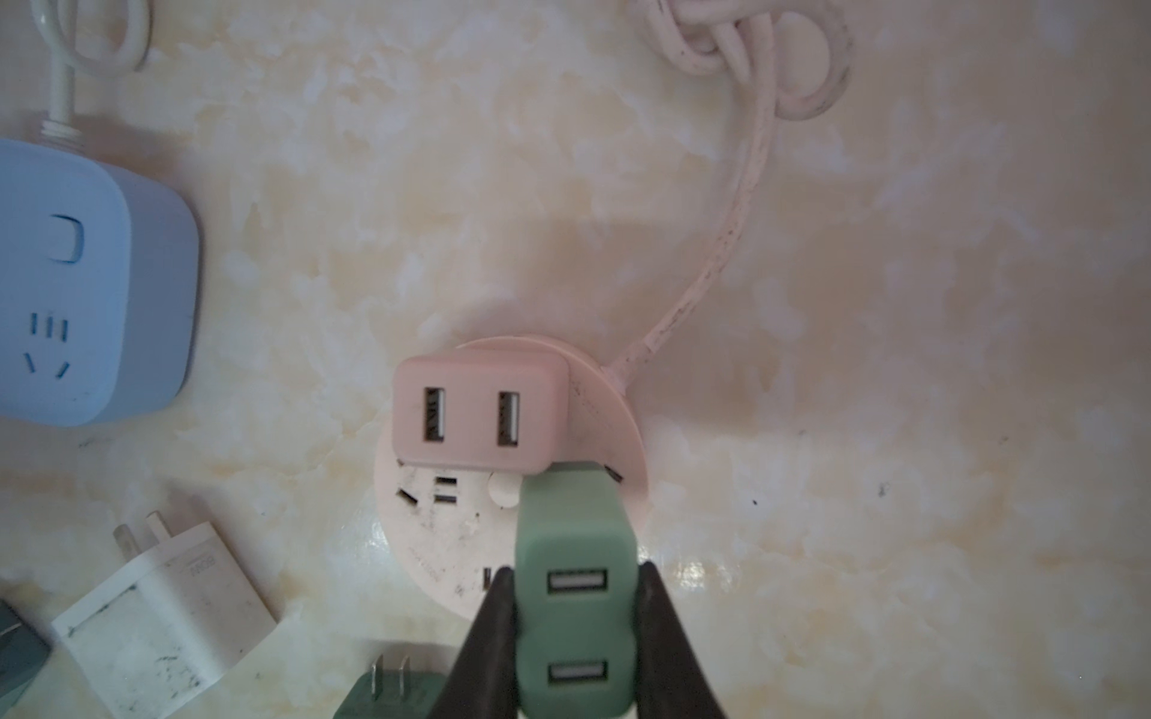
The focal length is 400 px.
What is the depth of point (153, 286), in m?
0.157
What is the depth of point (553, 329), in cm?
16.8
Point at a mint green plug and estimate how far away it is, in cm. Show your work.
Position in the image: (577, 560)
Edges: (515, 590), (635, 590)
Size in pixels = 635 - 515 = 120 px
Physical size ≈ 2.3 cm
Distance = focal length · physical size / size in pixels = 400 · 2.3 / 120 = 7.7 cm
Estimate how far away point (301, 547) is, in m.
0.184
